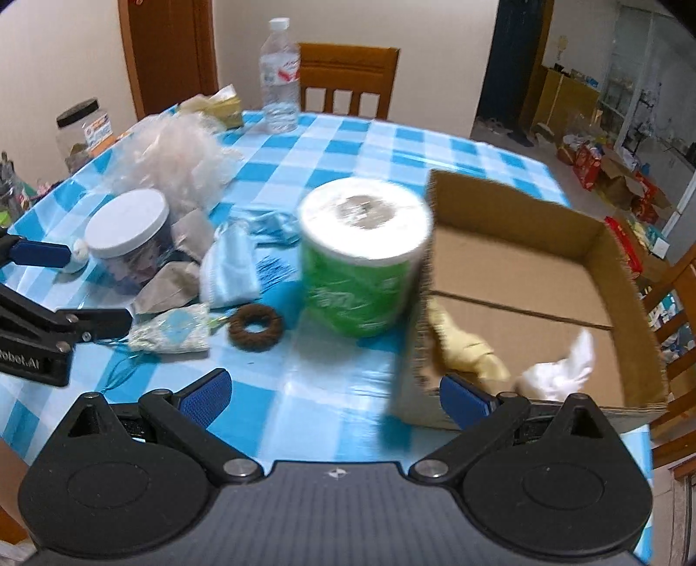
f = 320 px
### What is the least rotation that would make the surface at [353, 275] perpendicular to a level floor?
roughly 2°

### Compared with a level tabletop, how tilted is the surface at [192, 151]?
roughly 64°

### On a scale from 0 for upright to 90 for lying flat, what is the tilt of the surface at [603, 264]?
roughly 2°

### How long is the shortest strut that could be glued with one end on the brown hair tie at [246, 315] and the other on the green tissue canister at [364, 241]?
roughly 2 centimetres

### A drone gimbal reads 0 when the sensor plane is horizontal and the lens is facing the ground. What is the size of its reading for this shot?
roughly 41°

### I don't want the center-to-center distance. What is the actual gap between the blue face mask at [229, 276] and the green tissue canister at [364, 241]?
roughly 4 centimetres

